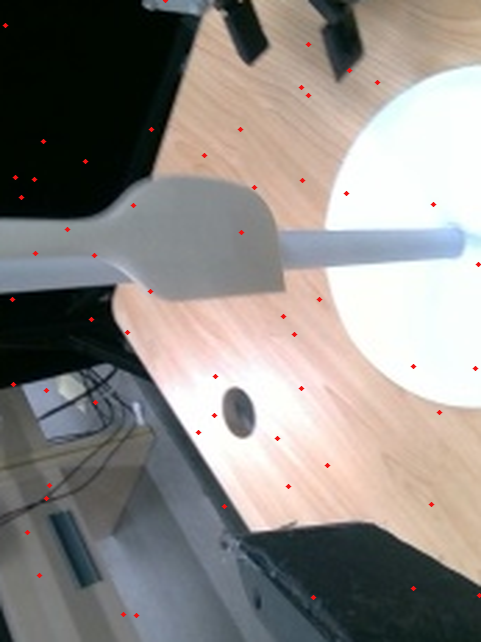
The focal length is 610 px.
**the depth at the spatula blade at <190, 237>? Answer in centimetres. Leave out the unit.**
22.2

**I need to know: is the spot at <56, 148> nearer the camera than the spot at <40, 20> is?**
No.

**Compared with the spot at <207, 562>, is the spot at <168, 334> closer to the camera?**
Yes.

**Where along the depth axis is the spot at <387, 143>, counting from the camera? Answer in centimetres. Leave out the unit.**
40.9

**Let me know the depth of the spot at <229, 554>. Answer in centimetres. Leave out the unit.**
159.4

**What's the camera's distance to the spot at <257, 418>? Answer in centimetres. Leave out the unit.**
55.5

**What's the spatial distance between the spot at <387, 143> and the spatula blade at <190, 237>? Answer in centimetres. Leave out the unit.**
23.8

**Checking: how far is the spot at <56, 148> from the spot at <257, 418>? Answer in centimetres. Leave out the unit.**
107.8

